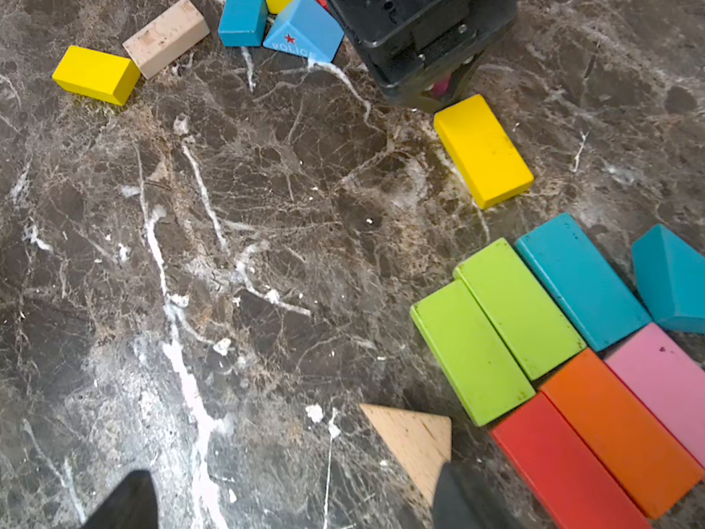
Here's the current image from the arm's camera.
The true length of the yellow brick seen at (481, 148), not its pixel size, is 61 millimeters.
The span of the yellow brick seen at (481, 148) from edge to edge is 32 millimeters.
